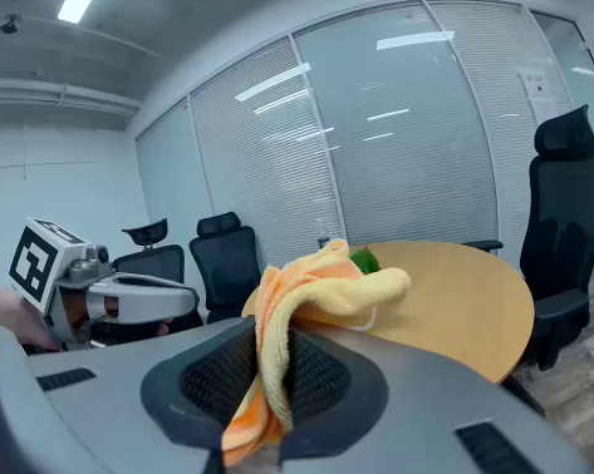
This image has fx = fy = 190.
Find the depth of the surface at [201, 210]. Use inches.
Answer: roughly 62.5 in
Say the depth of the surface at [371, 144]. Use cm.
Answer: roughly 110.8 cm
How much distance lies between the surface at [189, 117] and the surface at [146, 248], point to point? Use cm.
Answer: roughly 128.3 cm
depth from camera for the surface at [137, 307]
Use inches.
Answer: roughly 5.0 in
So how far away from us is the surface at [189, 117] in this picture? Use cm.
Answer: roughly 140.4 cm
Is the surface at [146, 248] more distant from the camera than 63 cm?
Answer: yes
